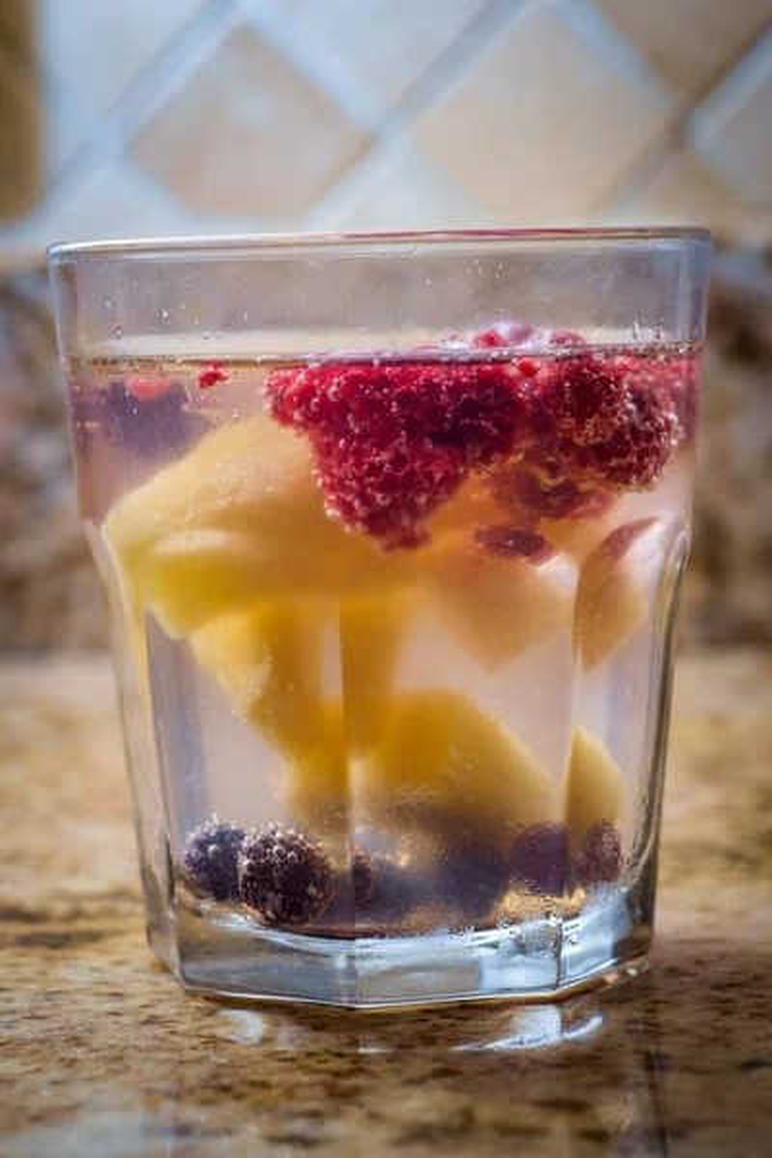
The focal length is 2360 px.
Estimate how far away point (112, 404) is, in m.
0.32
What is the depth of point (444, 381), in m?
0.30
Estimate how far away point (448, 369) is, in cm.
29.6
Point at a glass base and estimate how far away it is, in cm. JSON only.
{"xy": [410, 960], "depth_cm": 31.0}
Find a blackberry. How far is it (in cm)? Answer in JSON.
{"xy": [286, 877], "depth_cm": 31.1}
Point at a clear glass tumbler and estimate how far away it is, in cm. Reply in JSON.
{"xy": [392, 595], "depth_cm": 30.5}
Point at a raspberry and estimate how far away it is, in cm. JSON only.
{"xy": [396, 437], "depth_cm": 29.6}
